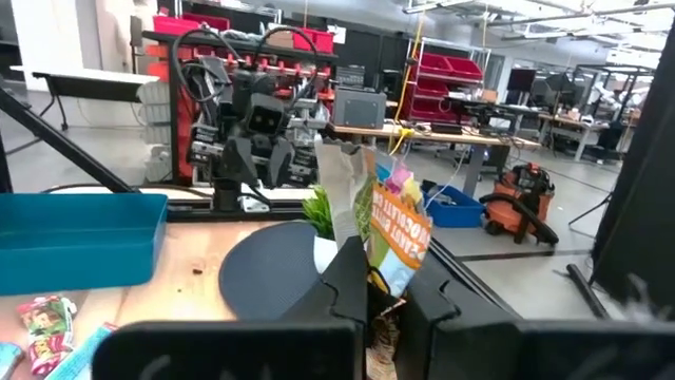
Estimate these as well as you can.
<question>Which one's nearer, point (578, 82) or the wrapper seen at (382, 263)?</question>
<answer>wrapper seen at (382, 263)</answer>
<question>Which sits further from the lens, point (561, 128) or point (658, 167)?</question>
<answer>point (561, 128)</answer>
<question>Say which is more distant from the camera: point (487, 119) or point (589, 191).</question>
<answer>point (589, 191)</answer>
